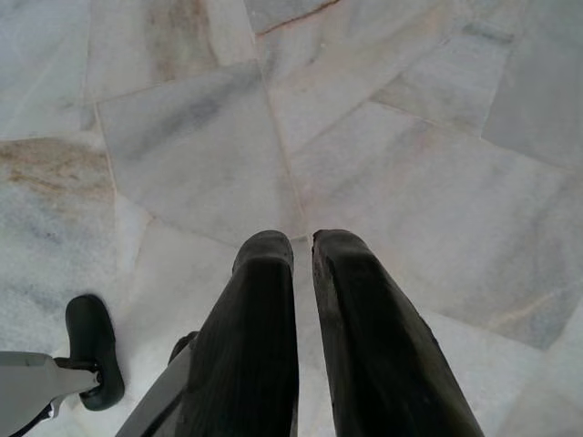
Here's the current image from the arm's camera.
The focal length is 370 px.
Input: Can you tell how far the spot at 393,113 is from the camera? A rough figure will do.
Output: 681 millimeters, roughly.
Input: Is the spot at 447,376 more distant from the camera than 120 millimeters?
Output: No.
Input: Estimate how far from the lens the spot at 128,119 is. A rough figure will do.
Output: That's 679 millimeters.
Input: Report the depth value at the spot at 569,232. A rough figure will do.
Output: Maybe 671 millimeters.
